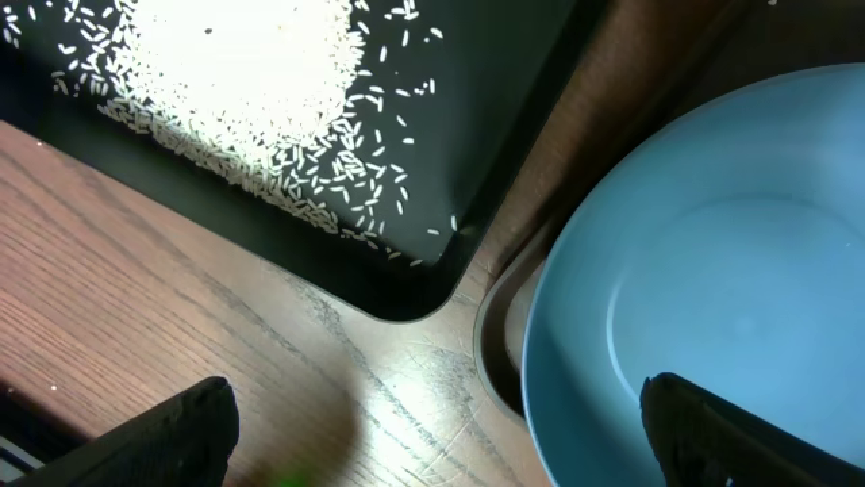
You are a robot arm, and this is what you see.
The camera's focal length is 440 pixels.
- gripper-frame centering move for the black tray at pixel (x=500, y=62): 2.8 centimetres to the right; 6.0 centimetres up
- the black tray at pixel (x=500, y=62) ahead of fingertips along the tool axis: 13.0 centimetres
